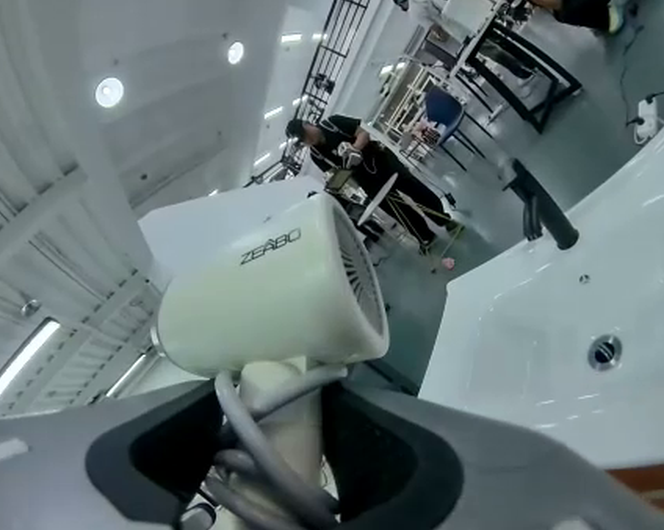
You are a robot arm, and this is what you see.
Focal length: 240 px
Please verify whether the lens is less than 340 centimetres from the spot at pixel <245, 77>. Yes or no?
No.
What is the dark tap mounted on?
The dark tap is mounted on the white sink.
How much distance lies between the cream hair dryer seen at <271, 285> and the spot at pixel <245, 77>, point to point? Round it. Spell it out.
Seven hundred nineteen centimetres.
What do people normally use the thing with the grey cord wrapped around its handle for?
It is a hair dryer, normally used to blow warm air to dry wet hair.
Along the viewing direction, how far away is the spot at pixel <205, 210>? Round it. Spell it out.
Three hundred fifty-three centimetres.
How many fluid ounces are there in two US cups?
16 fluid ounces
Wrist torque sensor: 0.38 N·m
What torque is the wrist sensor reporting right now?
0.38 N·m
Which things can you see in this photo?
I can see a hair dryer with a grey cord, a white sink with a black tap, a chair, a table, a power strip, ceiling lights and people in the background.
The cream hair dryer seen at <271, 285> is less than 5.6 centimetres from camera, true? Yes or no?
No.
